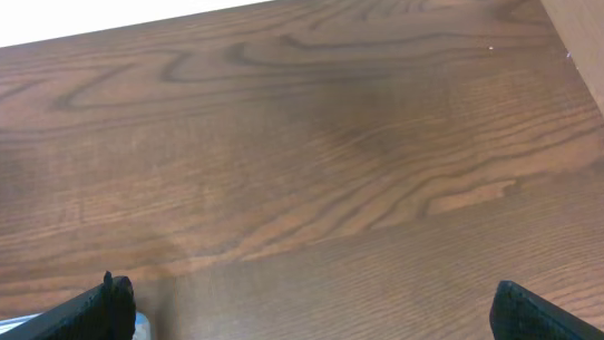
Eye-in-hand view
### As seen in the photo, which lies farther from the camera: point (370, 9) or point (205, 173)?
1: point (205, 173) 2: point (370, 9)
2

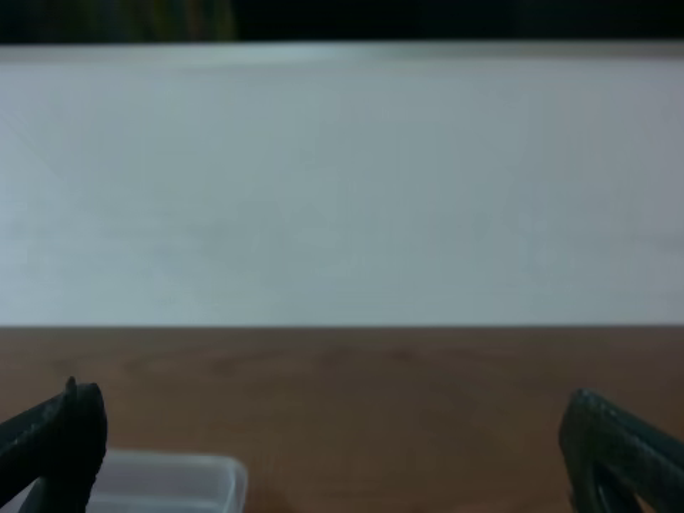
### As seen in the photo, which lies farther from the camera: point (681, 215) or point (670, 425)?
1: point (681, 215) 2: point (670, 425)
1

